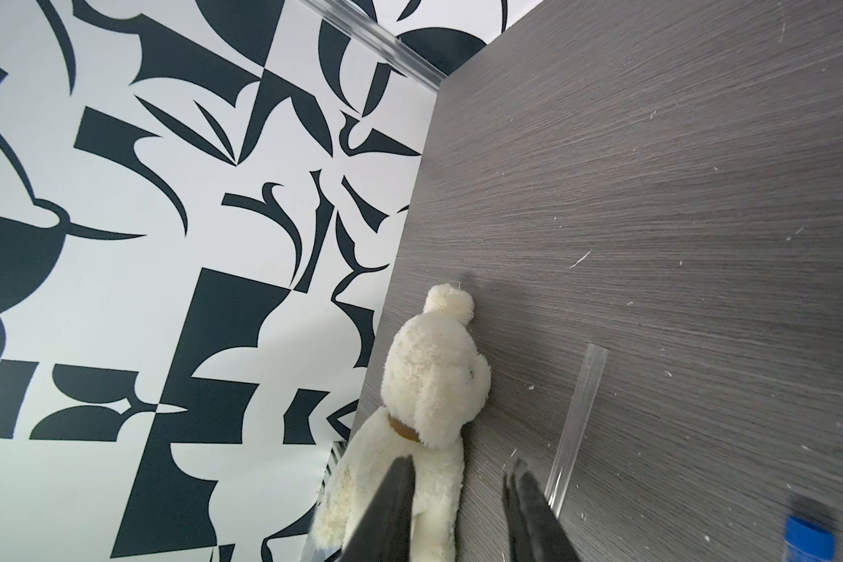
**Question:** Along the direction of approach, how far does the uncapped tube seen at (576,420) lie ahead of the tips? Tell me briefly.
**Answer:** 133 mm.

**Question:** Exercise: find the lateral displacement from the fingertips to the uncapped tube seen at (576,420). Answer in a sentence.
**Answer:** That's 81 mm to the right.

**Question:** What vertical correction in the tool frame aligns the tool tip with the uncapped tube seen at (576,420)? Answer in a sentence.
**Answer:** The gripper should go 126 mm down.

